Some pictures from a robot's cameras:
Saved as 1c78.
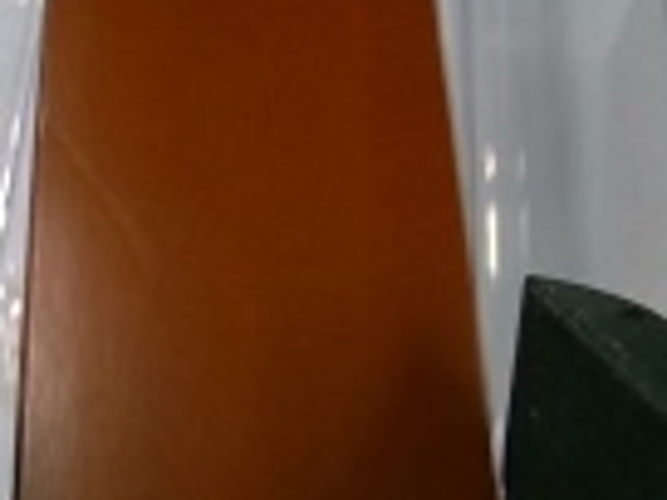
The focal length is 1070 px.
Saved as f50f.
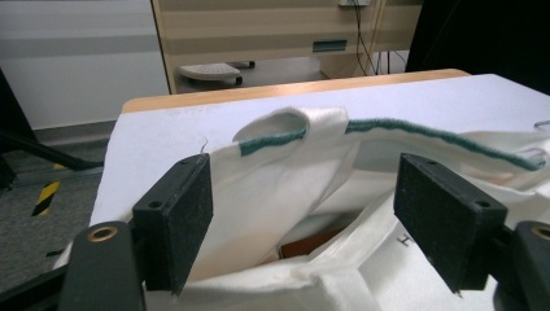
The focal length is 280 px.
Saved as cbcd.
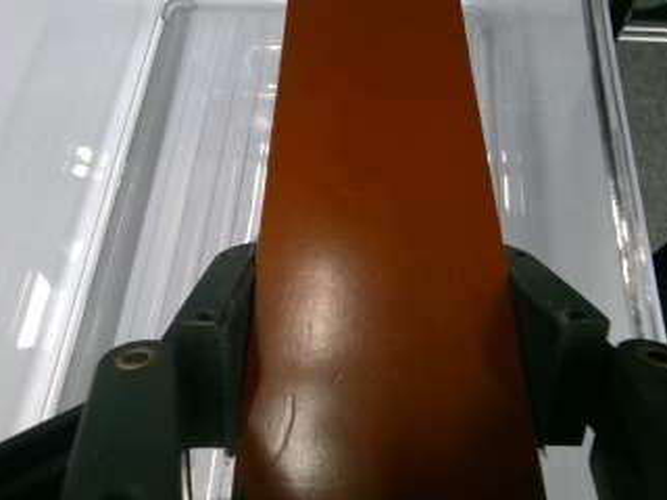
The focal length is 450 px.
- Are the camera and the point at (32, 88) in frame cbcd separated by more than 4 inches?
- yes
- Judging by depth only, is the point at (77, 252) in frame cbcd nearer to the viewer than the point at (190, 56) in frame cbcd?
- yes
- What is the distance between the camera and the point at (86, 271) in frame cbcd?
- 6.5 inches
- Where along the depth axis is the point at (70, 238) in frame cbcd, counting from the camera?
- 6.7 inches
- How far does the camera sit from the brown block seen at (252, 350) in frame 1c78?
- 3.0 inches
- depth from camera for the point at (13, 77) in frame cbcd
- 7.8 inches
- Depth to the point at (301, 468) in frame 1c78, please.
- 2.9 inches
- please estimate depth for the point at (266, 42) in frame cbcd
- 7.9 inches
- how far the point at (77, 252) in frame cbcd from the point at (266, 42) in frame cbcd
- 4.7 inches
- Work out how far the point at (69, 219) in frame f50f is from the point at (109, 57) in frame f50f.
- 27.8 inches
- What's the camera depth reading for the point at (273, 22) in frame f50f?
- 55.4 inches
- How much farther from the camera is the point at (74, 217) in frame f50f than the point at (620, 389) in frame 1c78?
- 38.8 inches
